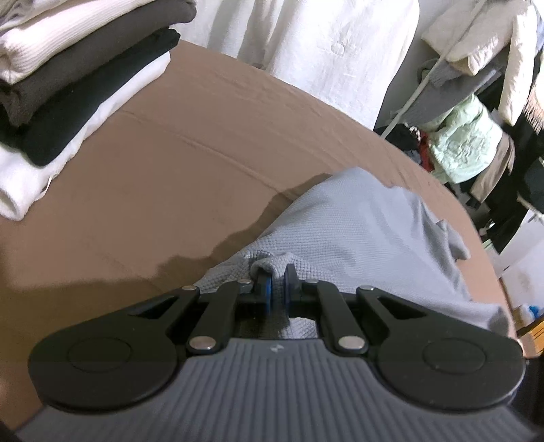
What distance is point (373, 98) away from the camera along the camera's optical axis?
0.659m

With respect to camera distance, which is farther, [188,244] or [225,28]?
[225,28]

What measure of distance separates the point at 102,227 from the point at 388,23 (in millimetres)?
823

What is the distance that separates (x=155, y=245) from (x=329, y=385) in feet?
0.577

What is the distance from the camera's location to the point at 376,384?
0.163 feet

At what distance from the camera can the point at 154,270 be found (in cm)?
17.5

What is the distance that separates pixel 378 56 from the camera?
1.875 ft

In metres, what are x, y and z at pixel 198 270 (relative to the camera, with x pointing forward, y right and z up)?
(0.192, -0.061, -0.034)

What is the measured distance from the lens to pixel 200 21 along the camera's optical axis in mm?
562

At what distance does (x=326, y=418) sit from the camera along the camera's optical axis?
0.138 feet

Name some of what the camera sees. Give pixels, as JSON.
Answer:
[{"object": "grey garment", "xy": [357, 238]}]

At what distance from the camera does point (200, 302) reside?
0.302ft

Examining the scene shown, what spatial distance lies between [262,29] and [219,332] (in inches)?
29.32

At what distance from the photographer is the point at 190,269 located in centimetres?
19.0

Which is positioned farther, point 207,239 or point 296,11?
point 296,11

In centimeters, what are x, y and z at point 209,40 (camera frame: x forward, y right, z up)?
(60.3, -20.3, 57.0)

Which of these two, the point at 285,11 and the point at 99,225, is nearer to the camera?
the point at 99,225

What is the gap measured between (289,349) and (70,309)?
159 mm
